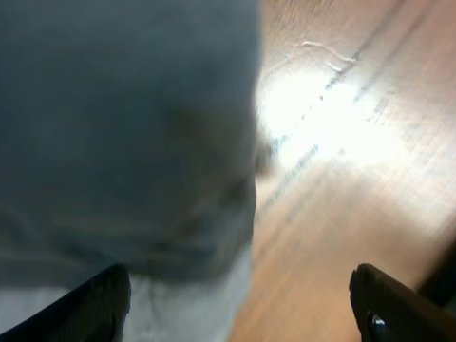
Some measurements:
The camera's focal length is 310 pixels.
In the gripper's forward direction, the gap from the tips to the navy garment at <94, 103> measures 2.5 centimeters.
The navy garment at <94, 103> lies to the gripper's left.
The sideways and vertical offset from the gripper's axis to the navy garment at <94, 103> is 4.5 centimeters left and 4.9 centimeters up.
